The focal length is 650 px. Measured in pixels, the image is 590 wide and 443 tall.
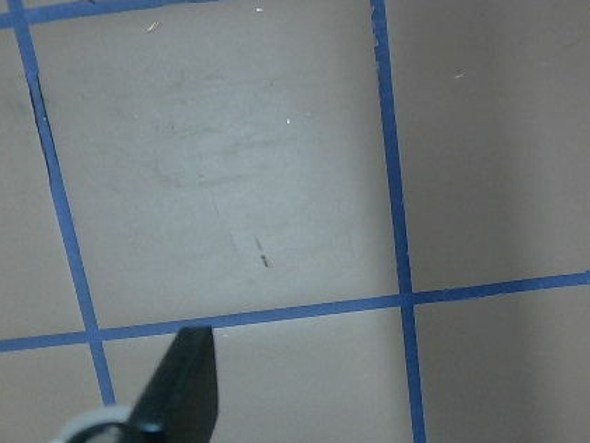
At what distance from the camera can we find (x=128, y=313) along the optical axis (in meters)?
0.519

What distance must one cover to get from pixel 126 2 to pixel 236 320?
24.6 cm

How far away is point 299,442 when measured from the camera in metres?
0.544

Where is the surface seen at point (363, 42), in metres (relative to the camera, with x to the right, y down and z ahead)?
(0.048, -0.125, 0.445)

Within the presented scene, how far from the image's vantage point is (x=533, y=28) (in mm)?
433

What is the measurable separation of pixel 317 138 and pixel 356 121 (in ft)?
0.101

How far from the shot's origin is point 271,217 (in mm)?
489

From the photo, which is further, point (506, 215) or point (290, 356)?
point (290, 356)

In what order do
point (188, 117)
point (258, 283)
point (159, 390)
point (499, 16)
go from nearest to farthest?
point (159, 390) < point (499, 16) < point (188, 117) < point (258, 283)

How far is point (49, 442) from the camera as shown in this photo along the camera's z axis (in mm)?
558

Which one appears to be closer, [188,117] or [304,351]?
[188,117]

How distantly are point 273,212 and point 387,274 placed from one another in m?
0.099

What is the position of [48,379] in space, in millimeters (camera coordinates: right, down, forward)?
(-193, 123, 540)

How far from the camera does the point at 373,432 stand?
537mm

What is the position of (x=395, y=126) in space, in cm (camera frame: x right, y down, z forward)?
(7.3, -6.8, 46.1)

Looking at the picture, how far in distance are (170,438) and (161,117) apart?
38.6 cm

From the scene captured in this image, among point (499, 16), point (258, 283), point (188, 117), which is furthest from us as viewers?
point (258, 283)

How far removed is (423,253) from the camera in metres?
0.489

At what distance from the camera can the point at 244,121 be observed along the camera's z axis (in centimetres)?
46.8

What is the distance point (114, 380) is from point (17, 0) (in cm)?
29.2

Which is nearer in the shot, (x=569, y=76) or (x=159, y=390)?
(x=159, y=390)

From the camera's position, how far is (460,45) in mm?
440

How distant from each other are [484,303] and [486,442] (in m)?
0.124
